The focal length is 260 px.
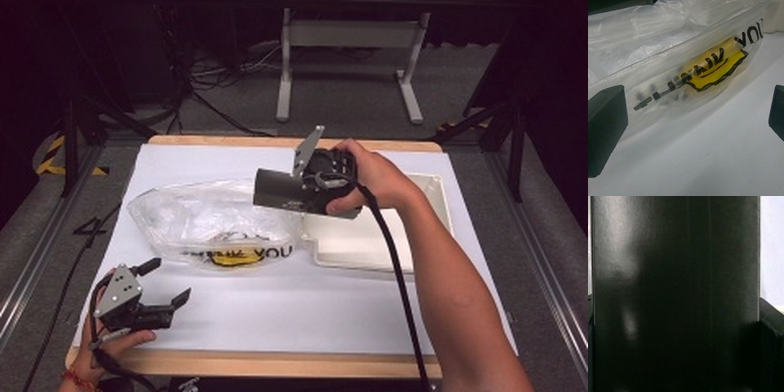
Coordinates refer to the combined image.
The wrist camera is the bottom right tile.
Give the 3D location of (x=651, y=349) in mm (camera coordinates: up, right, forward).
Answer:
(-17, -10, 77)

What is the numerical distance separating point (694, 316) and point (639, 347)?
0.062ft

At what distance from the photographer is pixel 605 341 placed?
2.94 inches

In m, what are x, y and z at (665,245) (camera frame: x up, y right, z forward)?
(0.014, -0.006, 0.077)

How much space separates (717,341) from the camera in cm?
8.0

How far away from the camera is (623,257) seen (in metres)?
0.075

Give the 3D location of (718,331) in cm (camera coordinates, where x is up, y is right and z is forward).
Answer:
(-1.1, 0.9, 8.0)

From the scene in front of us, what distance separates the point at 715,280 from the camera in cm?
7.9

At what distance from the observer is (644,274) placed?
7.6 cm

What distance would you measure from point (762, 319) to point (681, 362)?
1.08 inches

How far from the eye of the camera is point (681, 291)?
0.078 metres

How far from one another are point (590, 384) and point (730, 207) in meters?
0.066

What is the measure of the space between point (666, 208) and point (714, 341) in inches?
1.65

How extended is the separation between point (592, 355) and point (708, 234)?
0.050 m

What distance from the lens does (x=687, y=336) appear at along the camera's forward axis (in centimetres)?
7.8

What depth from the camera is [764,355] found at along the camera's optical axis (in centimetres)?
8.0

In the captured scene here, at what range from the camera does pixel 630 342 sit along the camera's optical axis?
0.249 feet

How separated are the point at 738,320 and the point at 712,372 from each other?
17 millimetres
